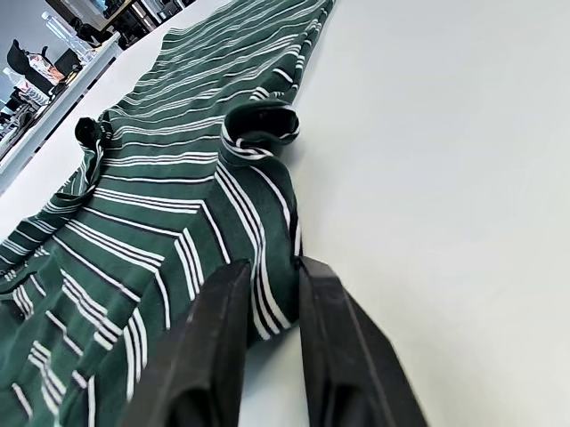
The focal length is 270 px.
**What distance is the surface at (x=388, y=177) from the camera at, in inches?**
The surface at (x=388, y=177) sits about 5 inches away.

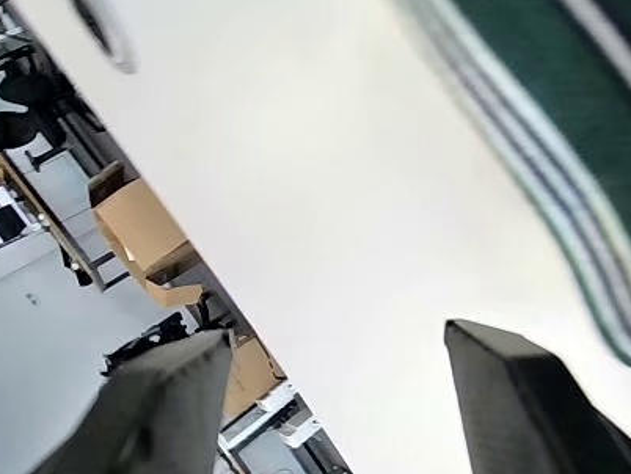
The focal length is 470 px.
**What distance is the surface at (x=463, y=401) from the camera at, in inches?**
The surface at (x=463, y=401) sits about 4 inches away.

